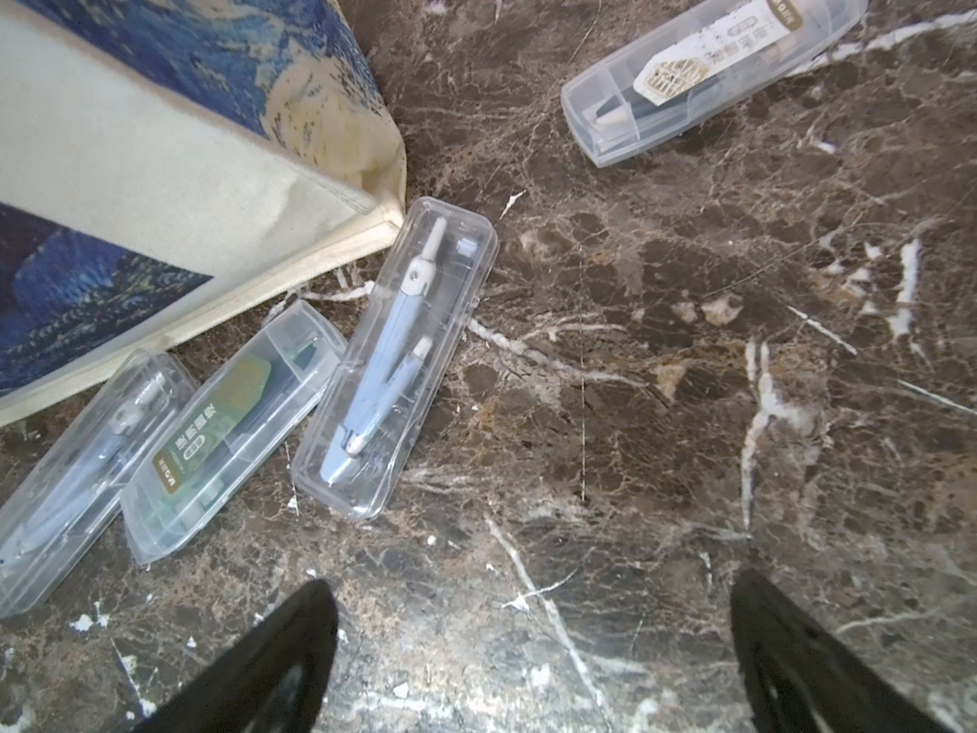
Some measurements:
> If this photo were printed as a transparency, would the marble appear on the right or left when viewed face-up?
right
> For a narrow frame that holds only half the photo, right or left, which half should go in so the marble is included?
right
